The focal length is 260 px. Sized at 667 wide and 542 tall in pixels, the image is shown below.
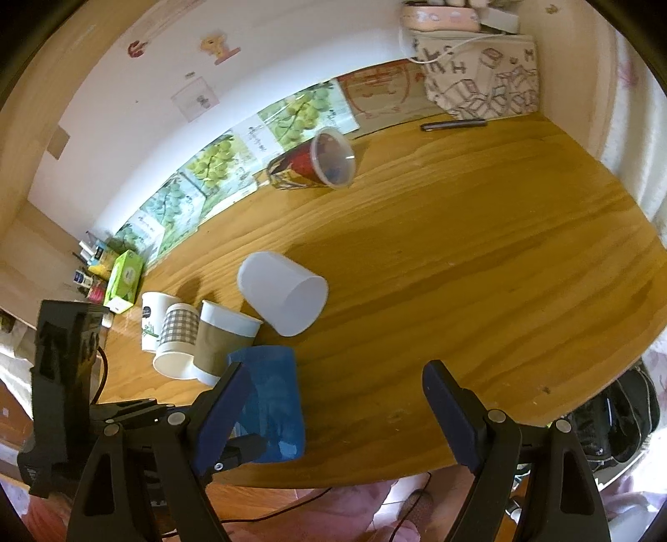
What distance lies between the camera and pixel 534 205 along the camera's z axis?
221 millimetres

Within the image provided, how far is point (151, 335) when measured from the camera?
297 millimetres

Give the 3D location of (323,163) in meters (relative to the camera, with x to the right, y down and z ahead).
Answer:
(-0.017, -0.160, 0.287)

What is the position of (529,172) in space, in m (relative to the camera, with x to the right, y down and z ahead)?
(0.251, -0.159, 0.239)

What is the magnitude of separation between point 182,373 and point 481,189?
0.441 m

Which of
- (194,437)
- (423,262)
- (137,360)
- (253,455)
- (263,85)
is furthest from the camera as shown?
(137,360)

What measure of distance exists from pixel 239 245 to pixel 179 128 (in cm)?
28.6

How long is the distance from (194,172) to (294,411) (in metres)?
0.509

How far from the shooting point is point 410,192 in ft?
0.956

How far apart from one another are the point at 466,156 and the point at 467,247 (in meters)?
0.156

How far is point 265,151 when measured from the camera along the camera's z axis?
1.471 feet

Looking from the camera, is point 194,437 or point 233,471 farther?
point 233,471

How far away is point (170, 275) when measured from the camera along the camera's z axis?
42.7 cm

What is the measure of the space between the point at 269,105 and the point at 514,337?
0.502 meters

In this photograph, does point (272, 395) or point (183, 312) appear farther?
point (183, 312)

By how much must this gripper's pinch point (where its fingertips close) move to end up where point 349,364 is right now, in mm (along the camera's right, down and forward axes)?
(11, 29, 104)

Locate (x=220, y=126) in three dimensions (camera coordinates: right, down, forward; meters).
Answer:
(-0.221, -0.315, 0.373)

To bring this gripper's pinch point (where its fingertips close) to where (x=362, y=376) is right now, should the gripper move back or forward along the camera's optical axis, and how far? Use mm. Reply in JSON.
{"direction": "forward", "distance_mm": 95}

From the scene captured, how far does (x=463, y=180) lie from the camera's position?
271 millimetres

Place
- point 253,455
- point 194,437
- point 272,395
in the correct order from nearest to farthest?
point 194,437, point 253,455, point 272,395

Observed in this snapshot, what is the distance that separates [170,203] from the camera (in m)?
0.483

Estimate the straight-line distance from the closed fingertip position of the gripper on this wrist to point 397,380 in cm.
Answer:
10.3

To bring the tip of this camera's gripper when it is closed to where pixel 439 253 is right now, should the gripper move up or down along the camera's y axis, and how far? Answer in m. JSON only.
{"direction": "up", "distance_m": 0.077}

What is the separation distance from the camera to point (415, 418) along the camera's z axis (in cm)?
19.1

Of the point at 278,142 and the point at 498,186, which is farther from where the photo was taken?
the point at 278,142

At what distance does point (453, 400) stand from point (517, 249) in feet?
0.687

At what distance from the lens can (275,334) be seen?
277 mm
